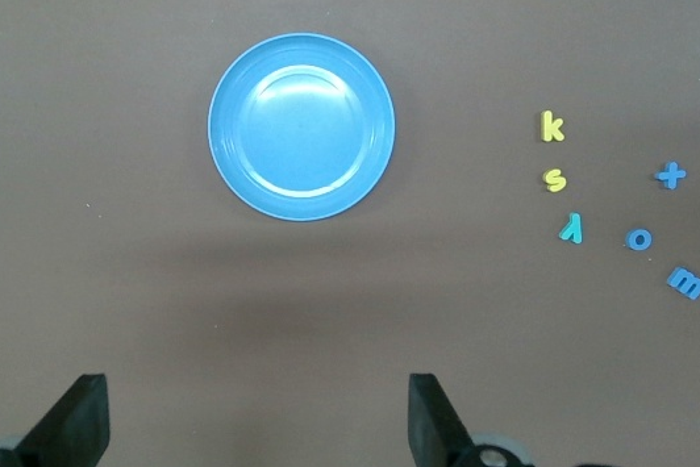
Depth-wise, along the approach, the blue plate @ (301, 111) lies in front of the fingers by 15.8 inches.
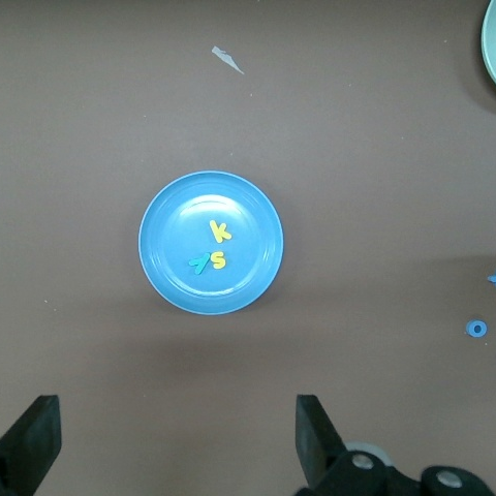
Depth-wise, along the approach, the blue plate @ (212, 238) lies in front of the fingers by 15.9 inches.
